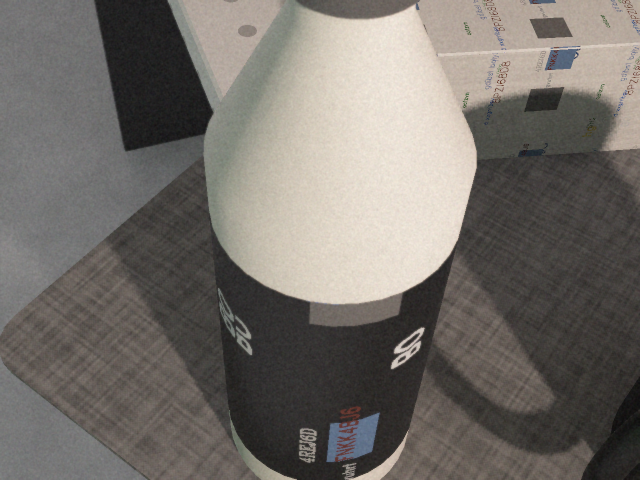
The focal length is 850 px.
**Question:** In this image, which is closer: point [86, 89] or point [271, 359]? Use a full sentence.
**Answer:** When point [86, 89] and point [271, 359] are compared by distance to the camera, the closer is point [271, 359].

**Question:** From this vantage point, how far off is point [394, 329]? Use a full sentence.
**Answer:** From the look of it, point [394, 329] is 216 millimeters from the camera.

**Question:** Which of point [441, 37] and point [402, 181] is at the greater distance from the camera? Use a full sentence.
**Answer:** Checking point [441, 37] against point [402, 181], the farther from the camera turns out to be point [441, 37].

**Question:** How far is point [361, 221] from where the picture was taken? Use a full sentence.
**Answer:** The depth at point [361, 221] is 183 millimeters.

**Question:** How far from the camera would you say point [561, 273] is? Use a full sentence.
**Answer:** Looking through the camera, point [561, 273] is about 359 millimeters away.

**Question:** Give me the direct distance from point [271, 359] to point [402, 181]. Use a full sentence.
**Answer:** The segment joining point [271, 359] and point [402, 181] has a length of 72 millimeters.

